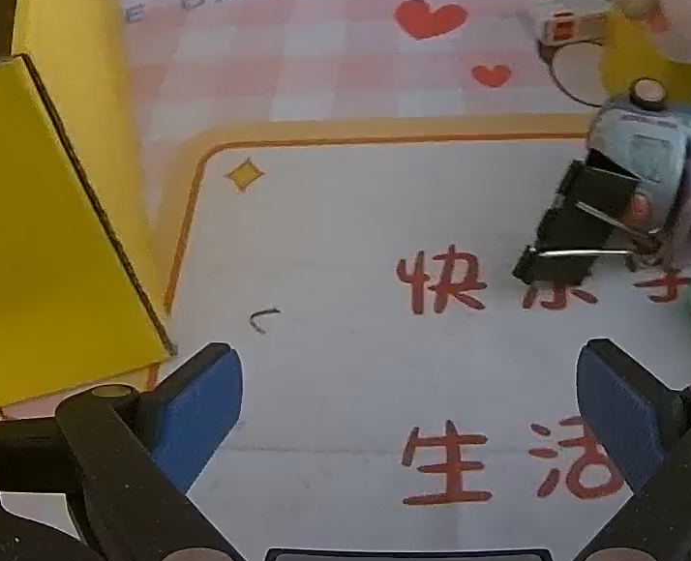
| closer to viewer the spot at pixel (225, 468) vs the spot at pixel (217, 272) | spot at pixel (225, 468) |
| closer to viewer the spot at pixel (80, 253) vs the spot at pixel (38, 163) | spot at pixel (38, 163) |
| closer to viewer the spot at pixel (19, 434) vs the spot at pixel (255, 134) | spot at pixel (19, 434) |
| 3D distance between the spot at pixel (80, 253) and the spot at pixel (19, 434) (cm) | 9.2 |
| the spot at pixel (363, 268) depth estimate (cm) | 24.1 |
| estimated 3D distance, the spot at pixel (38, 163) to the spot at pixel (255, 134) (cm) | 14.1 |
